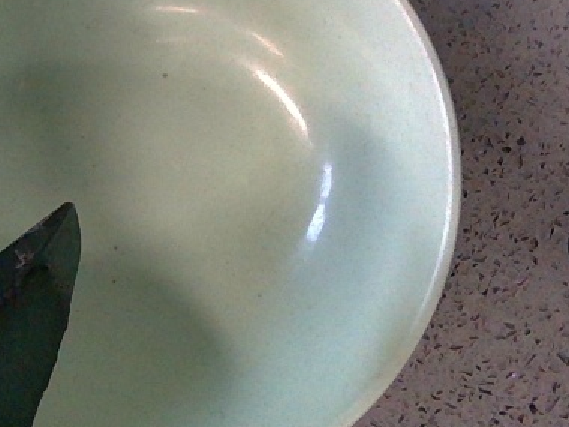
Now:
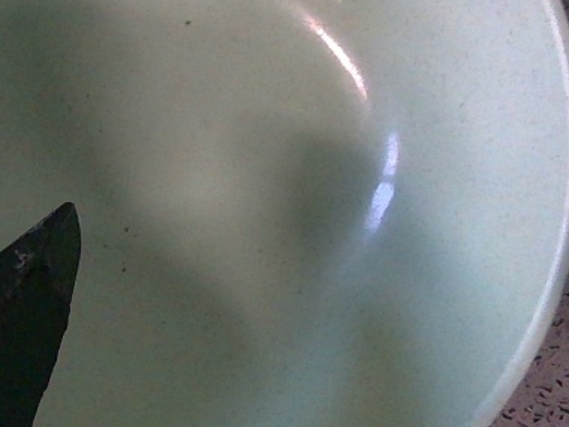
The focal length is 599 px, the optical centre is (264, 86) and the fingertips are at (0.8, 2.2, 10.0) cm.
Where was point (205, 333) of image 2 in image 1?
[183, 332]
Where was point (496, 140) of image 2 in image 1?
[404, 166]
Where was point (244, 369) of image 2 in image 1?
[215, 360]
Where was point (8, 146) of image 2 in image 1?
[17, 180]
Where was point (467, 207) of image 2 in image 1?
[387, 220]
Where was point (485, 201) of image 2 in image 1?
[398, 215]
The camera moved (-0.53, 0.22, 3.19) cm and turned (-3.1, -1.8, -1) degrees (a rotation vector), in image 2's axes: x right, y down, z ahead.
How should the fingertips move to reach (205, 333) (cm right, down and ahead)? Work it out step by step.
Same point in image 1: (183, 332)
Lens distortion: small
Without the rotation = (183, 332) rotated by (3.1, 1.8, 1) degrees = (200, 293)
Shift in y = 293 − 333 = -40 px
Pixels from centre = 293 − 86 = 207 px
Depth = (focal length × move down − pixels from centre × move ahead) / shift = (599 × 0.22 − 207 × 3.19) / (-40) = (131.78 − 660.33) / (-40) = -528.55 / (-40) = 13.2 cm
Right of the camera = (x − centre x) × depth / focal length = (205 − 264) × 13.2 / 599 = -1.3 cm
Down from the camera = (y − centre y) × depth / focal length = (333 − 86) × 13.2 / 599 = 5.4 cm
Offset = (right, down, depth) − fingertips = (-1.3, 5.4, 13.2) − (0.8, 2.2, 10.0) = (-2.1, 3.2, 3.2) cm
If I closed now, would that point be between the fingertips? no
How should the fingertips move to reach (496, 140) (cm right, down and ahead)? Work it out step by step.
Same point in image 1: (404, 166)
Lens distortion: small
Without the rotation = (404, 166) rotated by (3.1, 1.8, 1) degrees = (422, 136)
Shift in x = 422 − 496 = -74 px
Pixels from centre = 422 − 264 = 158 px
Depth = (focal length × move right − pixels from centre × move ahead) / shift = (599 × (-0.53) − 158 × 3.19) / (-74) = (-317.47 − 504.02) / (-74) = -821.49 / (-74) = 11.1 cm
Right of the camera = (x − centre x) × depth / focal length = (496 − 264) × 11.1 / 599 = 4.3 cm
Down from the camera = (y − centre y) × depth / focal length = (140 − 86) × 11.1 / 599 = 1.0 cm
Offset = (right, down, depth) − fingertips = (4.3, 1.0, 11.1) − (0.8, 2.2, 10.0) = (3.5, -1.2, 1.1) cm
If I closed now, would that point be between the fingertips? no
